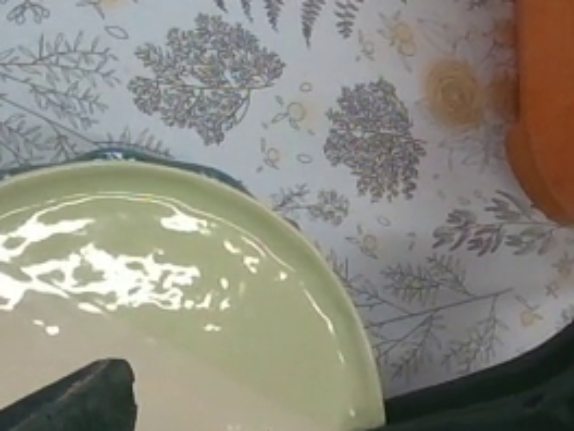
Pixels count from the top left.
what is distance of point 118,88 to the camera Answer: Around 14.8 in
Depth reading at point 562,11? Answer: Around 16.6 in
Relative to the camera, is point 481,151 farther off than point 38,140? Answer: Yep
